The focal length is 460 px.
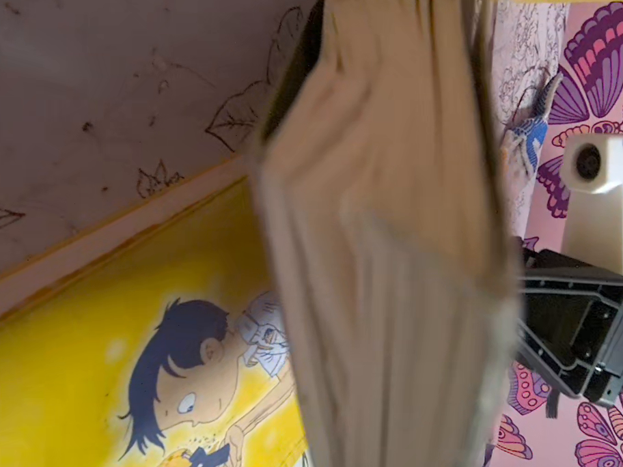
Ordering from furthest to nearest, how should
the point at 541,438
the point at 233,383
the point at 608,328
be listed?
the point at 541,438
the point at 608,328
the point at 233,383

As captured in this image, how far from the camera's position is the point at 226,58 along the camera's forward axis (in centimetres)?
16.9

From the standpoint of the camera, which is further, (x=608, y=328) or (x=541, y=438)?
(x=541, y=438)

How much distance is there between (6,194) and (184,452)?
95 mm

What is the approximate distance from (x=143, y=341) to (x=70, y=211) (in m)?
0.040

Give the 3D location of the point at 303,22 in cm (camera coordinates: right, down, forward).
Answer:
(-0.2, -8.0, 19.3)

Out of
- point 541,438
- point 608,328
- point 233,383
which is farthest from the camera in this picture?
point 541,438

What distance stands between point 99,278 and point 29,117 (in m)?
0.041

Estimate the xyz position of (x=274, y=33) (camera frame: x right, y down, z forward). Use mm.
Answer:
(-13, -71, 183)

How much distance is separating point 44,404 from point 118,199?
0.188 ft

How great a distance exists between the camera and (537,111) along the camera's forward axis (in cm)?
54.4

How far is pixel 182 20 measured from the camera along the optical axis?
0.505 ft

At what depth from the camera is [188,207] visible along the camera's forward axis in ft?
0.478

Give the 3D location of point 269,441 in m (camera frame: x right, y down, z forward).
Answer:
(-0.018, 0.087, 0.204)

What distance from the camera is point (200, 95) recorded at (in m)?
0.164

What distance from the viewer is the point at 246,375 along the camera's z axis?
0.183 m

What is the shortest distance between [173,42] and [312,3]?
0.068 m

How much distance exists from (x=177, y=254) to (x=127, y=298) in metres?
0.018

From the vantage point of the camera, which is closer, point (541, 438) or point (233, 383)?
point (233, 383)

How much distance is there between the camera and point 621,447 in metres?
0.629

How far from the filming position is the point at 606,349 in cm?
21.8

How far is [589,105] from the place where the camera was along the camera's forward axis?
0.647 m
